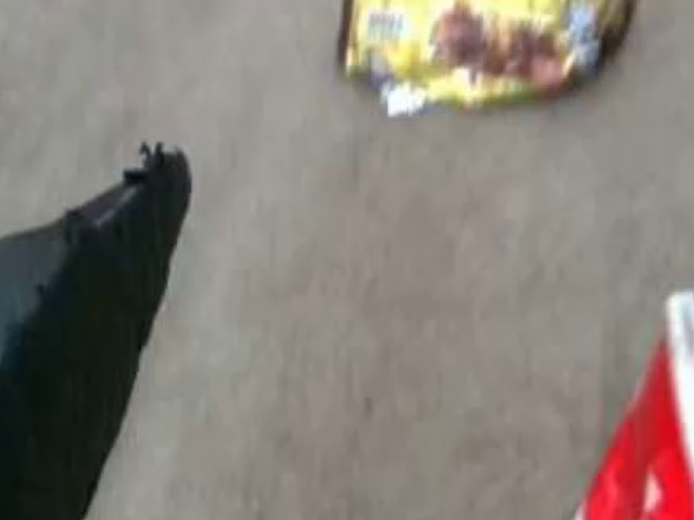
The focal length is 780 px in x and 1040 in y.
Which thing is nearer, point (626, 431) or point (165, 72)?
point (626, 431)

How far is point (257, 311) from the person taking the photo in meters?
0.47

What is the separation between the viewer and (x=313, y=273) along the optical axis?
0.48 meters

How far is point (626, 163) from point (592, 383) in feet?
0.39

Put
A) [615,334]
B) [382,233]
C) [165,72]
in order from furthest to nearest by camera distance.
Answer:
[165,72], [382,233], [615,334]

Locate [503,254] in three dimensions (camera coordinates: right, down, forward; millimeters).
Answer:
(93, -2, 450)

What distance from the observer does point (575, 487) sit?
1.236ft

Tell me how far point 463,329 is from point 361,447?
0.245ft

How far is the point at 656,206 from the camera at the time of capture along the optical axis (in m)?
0.44

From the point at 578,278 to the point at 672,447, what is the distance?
138 mm

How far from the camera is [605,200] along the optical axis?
450 mm

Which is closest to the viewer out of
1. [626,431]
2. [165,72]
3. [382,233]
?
[626,431]

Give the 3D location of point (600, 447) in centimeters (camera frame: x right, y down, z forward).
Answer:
(12.8, 7.1, 38.2)

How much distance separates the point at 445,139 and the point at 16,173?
307 mm

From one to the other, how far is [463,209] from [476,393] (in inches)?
3.79

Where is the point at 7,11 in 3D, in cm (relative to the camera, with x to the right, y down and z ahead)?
(-28.2, -15.8, 68.4)

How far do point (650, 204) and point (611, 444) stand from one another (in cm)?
13.1

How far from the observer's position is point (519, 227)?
1.499ft

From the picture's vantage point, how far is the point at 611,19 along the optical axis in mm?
488

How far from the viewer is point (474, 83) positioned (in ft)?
1.66

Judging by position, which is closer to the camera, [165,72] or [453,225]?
[453,225]

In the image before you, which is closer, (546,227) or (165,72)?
(546,227)

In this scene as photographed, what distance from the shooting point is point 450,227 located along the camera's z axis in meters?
0.47
